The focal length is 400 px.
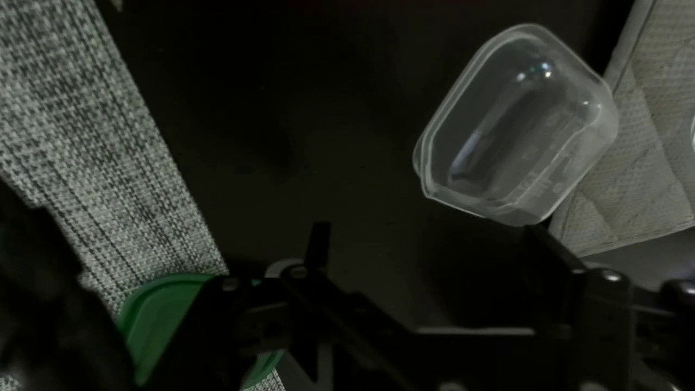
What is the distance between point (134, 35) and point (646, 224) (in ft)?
1.102

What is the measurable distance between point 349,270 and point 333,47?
0.415ft

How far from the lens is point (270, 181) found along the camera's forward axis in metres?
0.178

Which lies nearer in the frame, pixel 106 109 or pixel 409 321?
pixel 106 109

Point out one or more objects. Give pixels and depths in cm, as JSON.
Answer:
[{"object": "small lunchbox", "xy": [516, 130], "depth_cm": 19.7}, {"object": "woven placemat", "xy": [81, 136], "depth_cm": 14.0}, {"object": "black table", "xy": [325, 136], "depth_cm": 17.4}, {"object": "green lid", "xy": [154, 320], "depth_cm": 19.4}]

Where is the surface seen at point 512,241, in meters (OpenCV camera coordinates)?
(0.108, 0.030, 0.265)

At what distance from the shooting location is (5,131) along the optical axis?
0.132 metres

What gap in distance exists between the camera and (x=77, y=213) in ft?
0.510

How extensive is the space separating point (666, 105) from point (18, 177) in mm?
307

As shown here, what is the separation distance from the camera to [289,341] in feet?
0.387

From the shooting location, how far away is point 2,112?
0.129 meters

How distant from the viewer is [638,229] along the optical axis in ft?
0.958

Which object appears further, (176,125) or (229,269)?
(229,269)

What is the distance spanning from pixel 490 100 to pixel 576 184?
0.079 meters

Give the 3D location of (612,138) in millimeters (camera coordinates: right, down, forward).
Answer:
(139, -31, 212)

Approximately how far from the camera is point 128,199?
6.24 inches

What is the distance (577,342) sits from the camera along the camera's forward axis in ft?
0.269

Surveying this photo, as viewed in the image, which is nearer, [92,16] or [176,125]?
[92,16]
